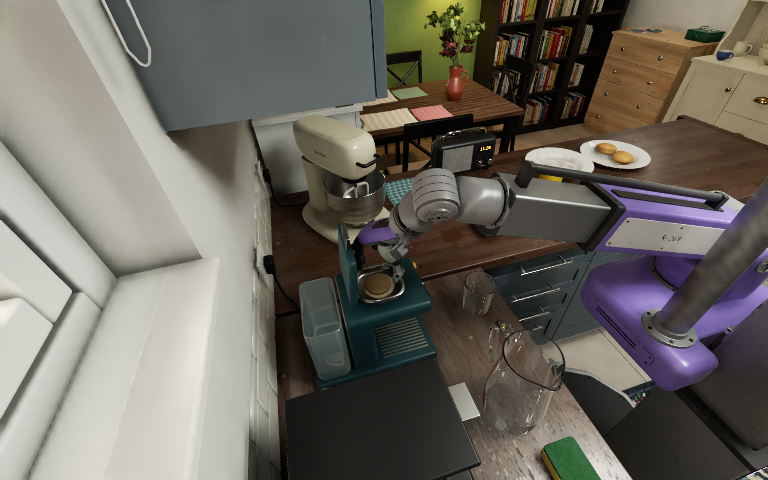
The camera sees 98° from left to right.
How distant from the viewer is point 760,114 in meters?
2.353

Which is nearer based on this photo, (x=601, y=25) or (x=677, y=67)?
(x=677, y=67)

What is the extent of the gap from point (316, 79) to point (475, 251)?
76.2 cm

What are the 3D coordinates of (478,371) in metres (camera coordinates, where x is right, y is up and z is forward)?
(0.218, -0.303, 0.769)

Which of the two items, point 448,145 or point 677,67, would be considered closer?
point 448,145

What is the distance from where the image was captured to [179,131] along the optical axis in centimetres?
51.9

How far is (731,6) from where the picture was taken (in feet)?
8.902

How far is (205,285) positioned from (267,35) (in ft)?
1.097

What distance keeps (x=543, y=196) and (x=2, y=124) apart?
0.648 meters

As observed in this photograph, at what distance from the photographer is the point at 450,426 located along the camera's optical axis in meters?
0.435

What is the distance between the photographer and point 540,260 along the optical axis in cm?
119.3

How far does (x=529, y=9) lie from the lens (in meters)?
2.993

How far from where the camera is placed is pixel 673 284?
2.412ft

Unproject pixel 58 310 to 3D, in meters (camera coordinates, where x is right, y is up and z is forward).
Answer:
(-0.360, -0.078, 0.369)

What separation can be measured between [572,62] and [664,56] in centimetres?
76.0

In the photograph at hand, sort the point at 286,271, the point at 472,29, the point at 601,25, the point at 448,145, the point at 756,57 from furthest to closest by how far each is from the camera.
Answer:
the point at 601,25
the point at 756,57
the point at 472,29
the point at 448,145
the point at 286,271

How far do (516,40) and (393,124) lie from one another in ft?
6.017

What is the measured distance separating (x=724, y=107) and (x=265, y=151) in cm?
337.2

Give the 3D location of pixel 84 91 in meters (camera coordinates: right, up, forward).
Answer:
(-0.301, 0.149, 0.335)

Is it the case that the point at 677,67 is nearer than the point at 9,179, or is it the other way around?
the point at 9,179

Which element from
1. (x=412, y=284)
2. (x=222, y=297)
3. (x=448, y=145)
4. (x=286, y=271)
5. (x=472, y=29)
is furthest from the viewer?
(x=472, y=29)

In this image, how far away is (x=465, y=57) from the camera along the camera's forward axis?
3.364m

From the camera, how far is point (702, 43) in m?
2.711
